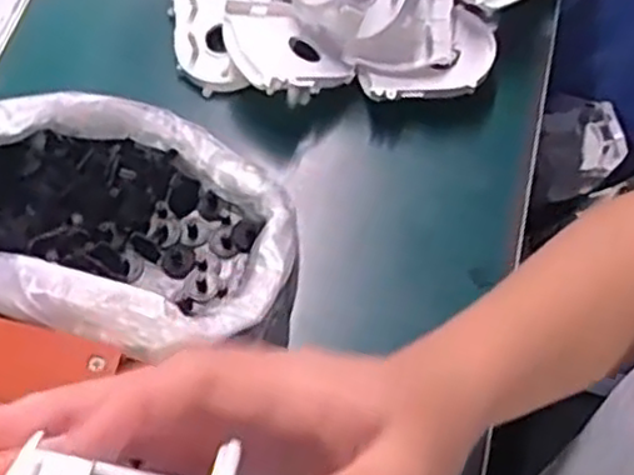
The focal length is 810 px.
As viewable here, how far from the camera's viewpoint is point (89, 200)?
0.47 metres

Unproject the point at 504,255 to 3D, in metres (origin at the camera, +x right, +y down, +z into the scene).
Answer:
(0.108, 0.011, 0.469)

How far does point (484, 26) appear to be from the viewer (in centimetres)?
51.0

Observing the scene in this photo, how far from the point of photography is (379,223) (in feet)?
1.55

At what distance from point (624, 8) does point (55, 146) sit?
597 mm

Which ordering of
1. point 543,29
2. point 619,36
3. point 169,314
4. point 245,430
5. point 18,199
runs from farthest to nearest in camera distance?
point 619,36
point 543,29
point 18,199
point 169,314
point 245,430

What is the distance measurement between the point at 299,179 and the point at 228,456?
0.909 ft

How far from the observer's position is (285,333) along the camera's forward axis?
0.44 meters

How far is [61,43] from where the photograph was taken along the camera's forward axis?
1.908 feet

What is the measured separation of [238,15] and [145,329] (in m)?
0.21

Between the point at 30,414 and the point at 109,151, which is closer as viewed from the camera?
the point at 30,414

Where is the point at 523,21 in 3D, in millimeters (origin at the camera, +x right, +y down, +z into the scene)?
(134, -140, 533)

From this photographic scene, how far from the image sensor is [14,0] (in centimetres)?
54.5

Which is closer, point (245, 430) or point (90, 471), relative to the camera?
point (90, 471)

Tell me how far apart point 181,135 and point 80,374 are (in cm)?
17.0

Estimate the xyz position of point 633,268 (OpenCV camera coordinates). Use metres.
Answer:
(0.138, 0.013, 0.357)

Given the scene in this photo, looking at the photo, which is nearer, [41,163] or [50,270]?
[50,270]

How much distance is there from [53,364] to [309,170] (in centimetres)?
19.5

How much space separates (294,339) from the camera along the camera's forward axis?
1.437 feet

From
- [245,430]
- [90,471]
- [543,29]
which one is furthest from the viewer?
[543,29]

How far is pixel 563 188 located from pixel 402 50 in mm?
421

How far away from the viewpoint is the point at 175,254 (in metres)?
0.46

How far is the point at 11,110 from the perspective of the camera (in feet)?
1.48
